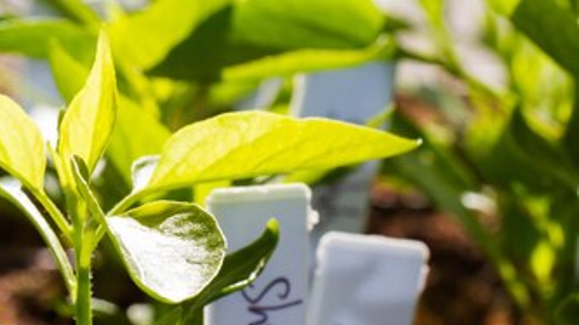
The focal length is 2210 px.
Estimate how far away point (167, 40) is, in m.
0.38
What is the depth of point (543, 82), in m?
0.44
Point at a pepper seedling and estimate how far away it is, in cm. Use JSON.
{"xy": [75, 240], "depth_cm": 31.1}
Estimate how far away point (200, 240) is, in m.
0.29
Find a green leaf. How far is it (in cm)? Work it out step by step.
Position in the image: (266, 146)
Edges: (162, 157), (416, 143)
Span in pixels = sqrt((416 - 162)**2 + (157 - 143)**2) = 254 px
True span ~ 3.4 cm
Distance from the camera = focal length * true span / span in pixels = 2210 * 3.4 / 254 = 29.6 cm
